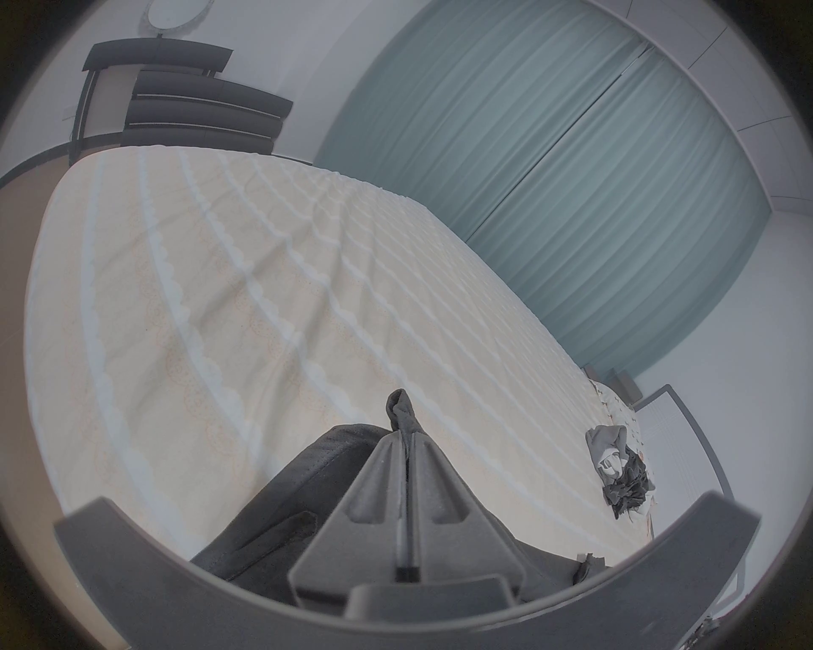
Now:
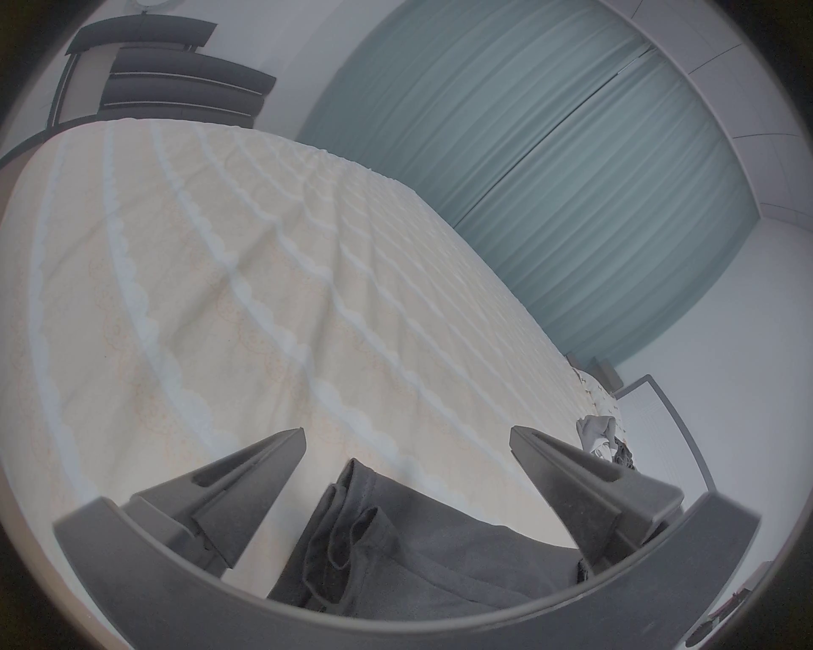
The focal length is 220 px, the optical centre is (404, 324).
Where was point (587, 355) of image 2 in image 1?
[605, 367]
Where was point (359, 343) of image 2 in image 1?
[349, 337]
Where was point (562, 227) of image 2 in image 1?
[573, 236]
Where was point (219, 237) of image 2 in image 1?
[239, 250]
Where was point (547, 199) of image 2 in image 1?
[557, 209]
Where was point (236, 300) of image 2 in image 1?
[249, 297]
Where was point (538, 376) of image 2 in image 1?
[543, 383]
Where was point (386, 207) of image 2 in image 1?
[392, 223]
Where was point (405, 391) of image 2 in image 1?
[387, 379]
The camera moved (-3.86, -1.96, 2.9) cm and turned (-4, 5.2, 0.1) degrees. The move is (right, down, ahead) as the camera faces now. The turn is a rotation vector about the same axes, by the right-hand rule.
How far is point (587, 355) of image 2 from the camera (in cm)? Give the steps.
Same point in image 1: (605, 367)
Lens distortion: too large to triangulate
Estimated depth ≈ 148.5 cm
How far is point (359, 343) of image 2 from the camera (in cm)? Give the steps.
Same point in image 1: (349, 337)
Lens distortion: small
Corrected for the turn = (349, 337) rotated by (4, -5.2, -0.1) degrees = (327, 322)
Parallax in x = 327 − 359 = -32 px
Pixels from centre = 327 − 404 = -77 px
Depth = (focal length × move right − pixels from centre × move ahead) / parallax = (220 × (-3.86) − (-77) × 2.9) / (-32) = (-849.2 − (-223.3)) / (-32) = -625.9 / (-32) = 19.6 cm
